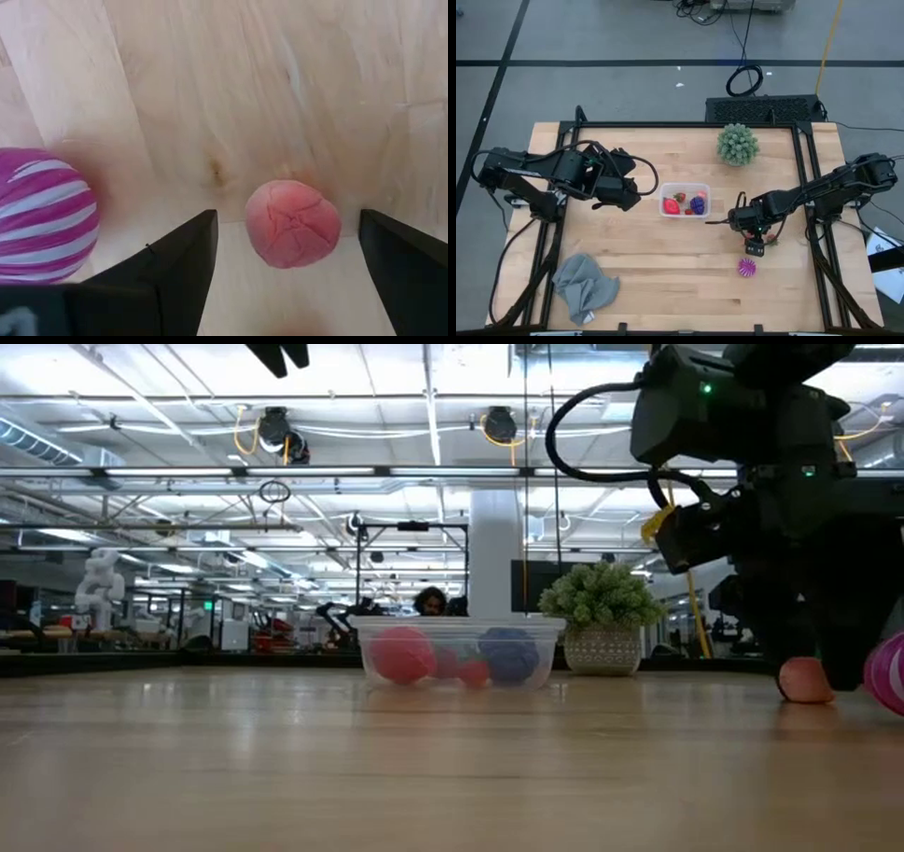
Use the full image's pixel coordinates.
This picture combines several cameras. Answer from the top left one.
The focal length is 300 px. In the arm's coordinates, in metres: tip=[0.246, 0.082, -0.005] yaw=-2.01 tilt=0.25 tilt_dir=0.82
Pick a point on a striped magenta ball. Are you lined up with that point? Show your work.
Striped magenta ball: at (24, 215)
Going straight down, the gripper lands at: (287, 221)
Error right in the picture ≈ -0.079 m
Error up in the picture ≈ 0.007 m
Picture right, in the arm's axes = (cos(yaw), sin(yaw)) = (cos(-2.01), sin(-2.01)) = (-0.425, -0.905)
Picture up, in the arm's axes = (-sin(yaw), cos(yaw)) = (0.905, -0.425)
Move = error right × picture right + error up × picture up = -0.079 × (-0.425, -0.905) + 0.007 × (0.905, -0.425) = (0.040, 0.069) m
New position = tip + move = (0.246, 0.082) + (0.040, 0.069) = (0.286, 0.151) m
Distance to move = √(0.040² + 0.069²) = 0.080 m
Lined up (within 0.02 m)? 0.080 ≥ 0.02, so no
